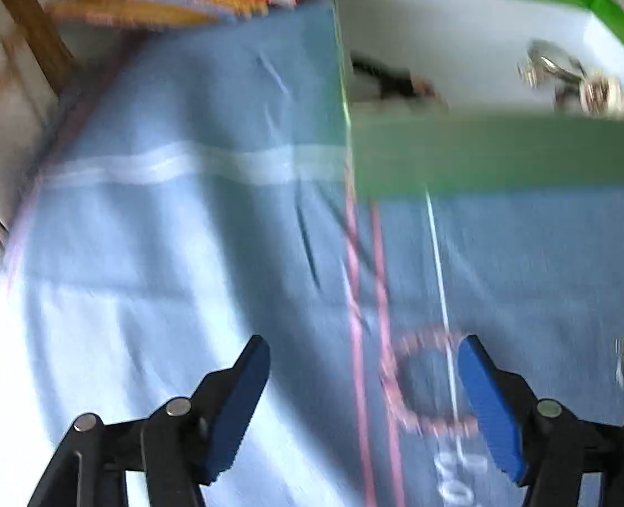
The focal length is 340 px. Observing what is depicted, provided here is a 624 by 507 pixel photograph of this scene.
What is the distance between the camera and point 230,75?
263 mm

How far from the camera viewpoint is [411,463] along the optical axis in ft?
0.442

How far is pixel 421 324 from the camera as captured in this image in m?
0.161

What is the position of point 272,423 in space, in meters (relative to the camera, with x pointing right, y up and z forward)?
(-0.022, -0.083, 0.154)

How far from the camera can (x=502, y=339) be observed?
0.488 ft

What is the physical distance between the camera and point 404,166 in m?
0.156

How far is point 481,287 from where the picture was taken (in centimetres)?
16.1

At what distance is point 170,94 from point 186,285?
185 mm

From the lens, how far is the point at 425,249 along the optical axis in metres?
0.175

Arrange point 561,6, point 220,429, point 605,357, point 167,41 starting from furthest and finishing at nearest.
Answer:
point 167,41
point 561,6
point 605,357
point 220,429

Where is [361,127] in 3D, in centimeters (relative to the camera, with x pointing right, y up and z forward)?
(1.9, 5.1, 13.0)

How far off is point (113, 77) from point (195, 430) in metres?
0.406

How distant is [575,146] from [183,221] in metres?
0.230

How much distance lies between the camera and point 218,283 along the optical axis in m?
0.186

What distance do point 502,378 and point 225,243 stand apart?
0.521ft

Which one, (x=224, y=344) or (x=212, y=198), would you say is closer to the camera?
(x=224, y=344)

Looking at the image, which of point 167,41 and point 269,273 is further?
point 167,41

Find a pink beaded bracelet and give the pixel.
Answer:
(427, 380)

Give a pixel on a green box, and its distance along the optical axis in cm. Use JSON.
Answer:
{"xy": [524, 154], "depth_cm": 14.2}
